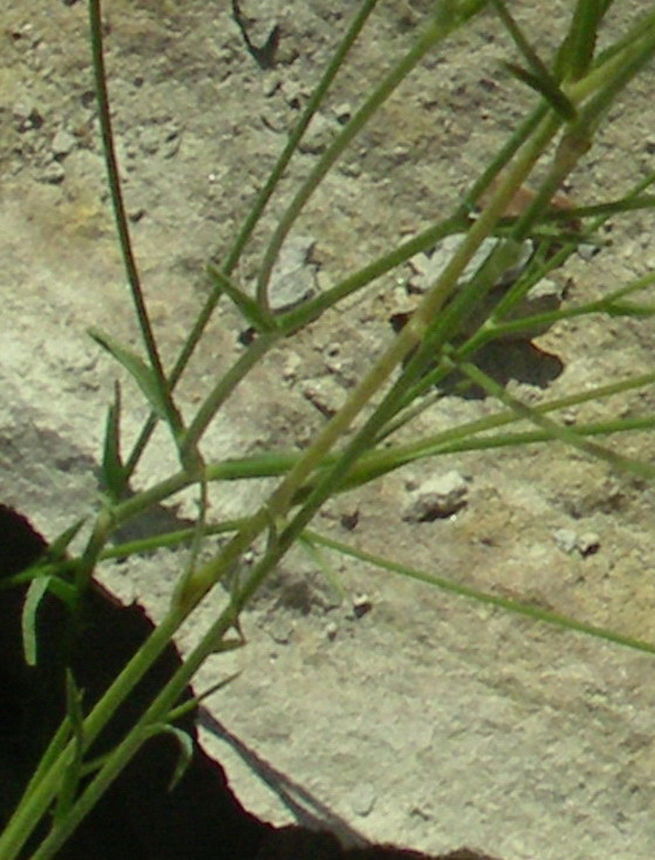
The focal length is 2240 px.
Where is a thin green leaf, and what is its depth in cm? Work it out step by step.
Pixel: (79, 749)
Endpoints: (55, 826), (69, 669)
Size in the image = √((69 - 55)² + (826 - 669)²) = 158 px
Physical size ≈ 1.6 cm
Depth = focal length × physical size / size in the image = 2240 × 1.6 / 158 = 22.7 cm
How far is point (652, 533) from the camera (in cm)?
31.8
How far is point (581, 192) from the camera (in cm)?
33.7
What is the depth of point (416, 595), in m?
0.304
